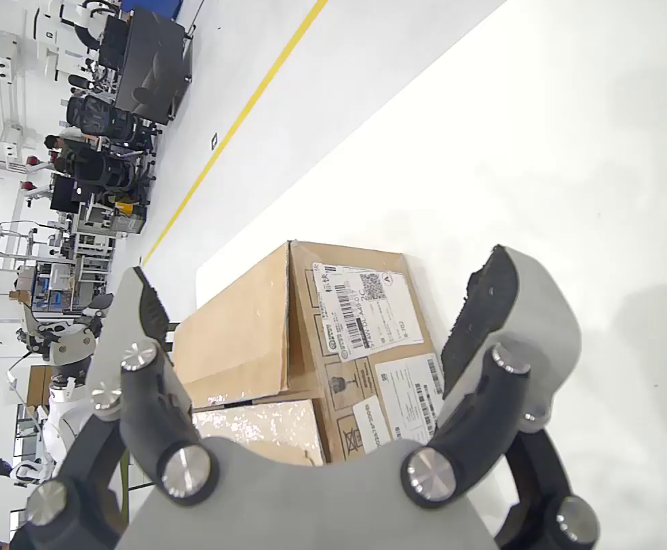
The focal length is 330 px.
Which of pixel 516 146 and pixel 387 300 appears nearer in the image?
pixel 516 146

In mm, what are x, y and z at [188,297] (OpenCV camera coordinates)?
(-1279, 197, 2771)

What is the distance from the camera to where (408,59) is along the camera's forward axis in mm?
1143

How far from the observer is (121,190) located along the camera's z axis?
3.682 meters

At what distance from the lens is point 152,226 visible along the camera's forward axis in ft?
12.837

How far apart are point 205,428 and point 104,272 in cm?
538.0

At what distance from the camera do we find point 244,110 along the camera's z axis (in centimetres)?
225.4

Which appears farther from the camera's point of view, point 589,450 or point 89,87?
point 89,87

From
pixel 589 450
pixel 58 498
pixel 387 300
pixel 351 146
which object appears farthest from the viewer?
pixel 351 146

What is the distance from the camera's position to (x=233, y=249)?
70.7 centimetres

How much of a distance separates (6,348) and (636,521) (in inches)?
267.41

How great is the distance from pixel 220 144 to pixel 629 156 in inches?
109.05

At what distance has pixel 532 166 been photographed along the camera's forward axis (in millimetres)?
274

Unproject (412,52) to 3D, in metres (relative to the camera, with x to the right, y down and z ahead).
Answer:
(0.292, -0.827, 1.131)

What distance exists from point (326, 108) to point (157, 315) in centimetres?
164.4

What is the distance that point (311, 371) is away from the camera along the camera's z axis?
0.849ft

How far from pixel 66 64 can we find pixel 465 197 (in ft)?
18.865

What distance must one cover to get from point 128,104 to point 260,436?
420.0 centimetres

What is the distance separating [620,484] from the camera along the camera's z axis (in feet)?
0.751

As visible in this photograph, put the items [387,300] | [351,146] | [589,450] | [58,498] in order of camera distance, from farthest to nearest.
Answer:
[351,146], [387,300], [589,450], [58,498]

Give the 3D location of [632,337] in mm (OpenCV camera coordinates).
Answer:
(212, 45, 226)

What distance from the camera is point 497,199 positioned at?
29.8 centimetres
